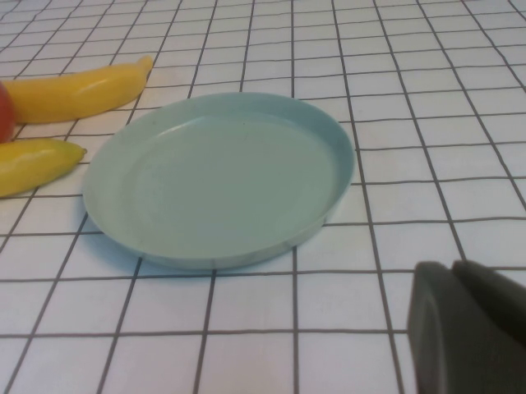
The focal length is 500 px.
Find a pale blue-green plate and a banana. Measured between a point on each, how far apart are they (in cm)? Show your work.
Pale blue-green plate: pixel (218, 180), depth: about 37.0 cm
Banana: pixel (80, 94), depth: about 44.5 cm
Offset across the image: about 15.1 cm
Depth offset = 44.5 - 37.0 = 7.5 cm
Straight-line distance = sqrt(offset across the image^2 + depth offset^2) = sqrt(15.1^2 + 7.5^2) = 16.9 cm
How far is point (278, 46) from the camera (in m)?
0.55
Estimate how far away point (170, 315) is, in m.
0.28
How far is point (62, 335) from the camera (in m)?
0.28
